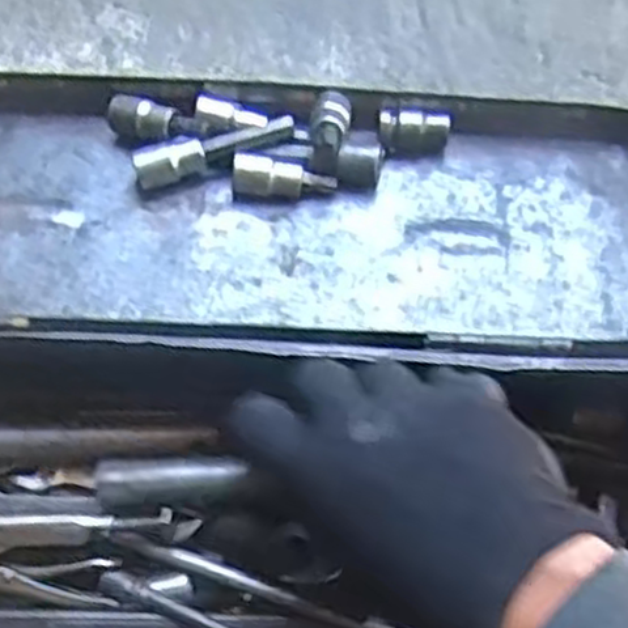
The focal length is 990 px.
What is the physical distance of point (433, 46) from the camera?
694mm

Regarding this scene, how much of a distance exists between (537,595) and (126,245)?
0.286 meters

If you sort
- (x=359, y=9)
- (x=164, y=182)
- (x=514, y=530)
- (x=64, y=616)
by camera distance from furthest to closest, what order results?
1. (x=359, y=9)
2. (x=164, y=182)
3. (x=64, y=616)
4. (x=514, y=530)

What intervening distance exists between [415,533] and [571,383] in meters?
0.193

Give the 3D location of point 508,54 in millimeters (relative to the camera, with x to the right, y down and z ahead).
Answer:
(137, -183, 695)

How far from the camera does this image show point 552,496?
34.4 centimetres

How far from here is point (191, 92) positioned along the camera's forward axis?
1.763 feet

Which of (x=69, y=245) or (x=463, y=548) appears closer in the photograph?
(x=463, y=548)

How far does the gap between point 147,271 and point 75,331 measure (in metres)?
0.058

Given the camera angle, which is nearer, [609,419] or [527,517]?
[527,517]

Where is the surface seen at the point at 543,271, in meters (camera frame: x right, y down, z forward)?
(0.118, -0.022, 0.504)

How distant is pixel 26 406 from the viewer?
507mm

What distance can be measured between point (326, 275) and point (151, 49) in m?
0.281

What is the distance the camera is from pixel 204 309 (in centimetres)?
48.9

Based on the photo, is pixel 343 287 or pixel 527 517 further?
pixel 343 287

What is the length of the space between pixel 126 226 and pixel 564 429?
25.2 cm

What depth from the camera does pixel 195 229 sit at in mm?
519

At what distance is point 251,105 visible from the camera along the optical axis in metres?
0.541

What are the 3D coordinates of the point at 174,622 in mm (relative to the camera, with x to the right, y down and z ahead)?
(-66, 145, 469)

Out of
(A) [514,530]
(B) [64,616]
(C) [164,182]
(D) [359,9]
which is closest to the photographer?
(A) [514,530]

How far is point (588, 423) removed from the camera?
0.507 metres

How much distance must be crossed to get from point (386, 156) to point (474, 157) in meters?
0.049

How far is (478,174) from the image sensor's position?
0.544 m
